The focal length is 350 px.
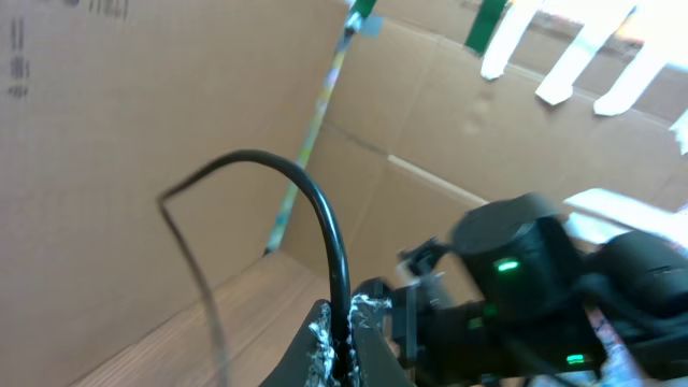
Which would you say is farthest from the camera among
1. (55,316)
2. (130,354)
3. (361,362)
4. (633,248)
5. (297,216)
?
(297,216)

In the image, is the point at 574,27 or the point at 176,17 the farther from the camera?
the point at 574,27

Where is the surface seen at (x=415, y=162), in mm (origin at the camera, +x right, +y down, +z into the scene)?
(180, -80, 899)

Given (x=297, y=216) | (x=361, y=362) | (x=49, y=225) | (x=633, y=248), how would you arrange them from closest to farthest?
(x=361, y=362), (x=633, y=248), (x=49, y=225), (x=297, y=216)

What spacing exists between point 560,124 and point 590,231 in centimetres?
25.3

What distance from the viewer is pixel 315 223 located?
106.8 centimetres

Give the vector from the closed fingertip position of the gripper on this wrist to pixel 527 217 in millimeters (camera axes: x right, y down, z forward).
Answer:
(116, -19, 125)

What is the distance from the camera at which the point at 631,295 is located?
0.212 metres

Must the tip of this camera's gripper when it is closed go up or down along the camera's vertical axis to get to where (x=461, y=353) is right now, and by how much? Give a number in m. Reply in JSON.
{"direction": "down", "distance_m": 0.084}

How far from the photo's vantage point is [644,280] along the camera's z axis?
0.210 meters

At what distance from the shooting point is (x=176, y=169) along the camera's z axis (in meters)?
0.589

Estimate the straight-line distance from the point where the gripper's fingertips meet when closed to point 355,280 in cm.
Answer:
99.4

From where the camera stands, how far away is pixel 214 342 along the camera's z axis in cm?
76.6

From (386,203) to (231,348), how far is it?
518 millimetres

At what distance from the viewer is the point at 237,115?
0.655 meters

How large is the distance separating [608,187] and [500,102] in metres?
0.292

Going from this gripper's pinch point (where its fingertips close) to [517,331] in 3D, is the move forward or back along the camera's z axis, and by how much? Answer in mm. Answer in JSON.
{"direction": "forward", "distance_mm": 143}

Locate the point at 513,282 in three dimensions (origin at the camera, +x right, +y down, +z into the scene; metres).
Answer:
(0.106, 0.055, 0.219)

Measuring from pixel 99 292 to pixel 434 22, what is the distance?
85.8cm

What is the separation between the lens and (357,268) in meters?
1.050

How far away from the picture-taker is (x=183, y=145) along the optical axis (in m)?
0.575

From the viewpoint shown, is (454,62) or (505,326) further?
(454,62)

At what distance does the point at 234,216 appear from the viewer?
0.833 m

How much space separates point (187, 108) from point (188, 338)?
19.77 inches

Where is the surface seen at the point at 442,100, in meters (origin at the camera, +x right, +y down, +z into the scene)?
(0.233, -0.224, 0.836)

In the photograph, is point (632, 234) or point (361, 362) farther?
point (632, 234)

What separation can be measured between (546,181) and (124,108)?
2.699ft
